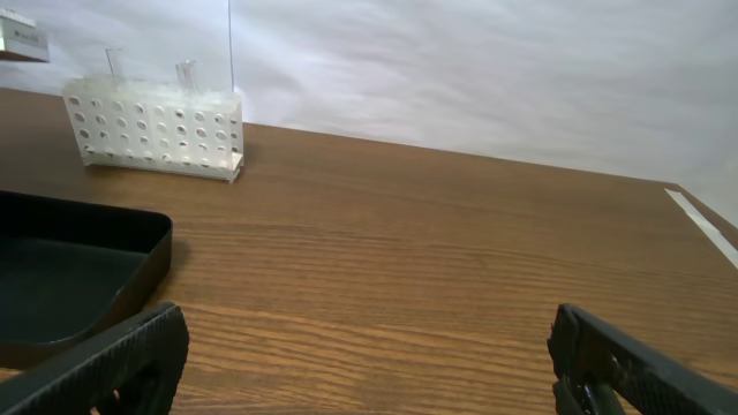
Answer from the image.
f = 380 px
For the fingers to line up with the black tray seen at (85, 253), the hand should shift 10 in left.
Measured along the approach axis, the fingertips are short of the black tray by 7 in.
